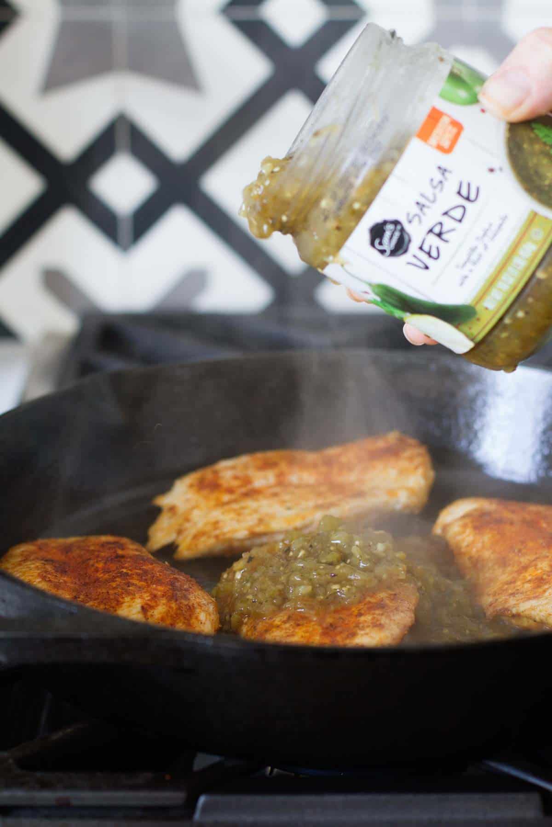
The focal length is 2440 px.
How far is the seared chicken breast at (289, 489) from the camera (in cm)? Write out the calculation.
Opposite edges: (147, 532), (433, 467)
Actual size ≈ 13.2 cm
Apparent size = √((433 - 147)² + (532 - 467)²) = 293 px
Depth = focal length · actual size / apparent size = 2440 · 13.2 / 293 = 109.9 cm
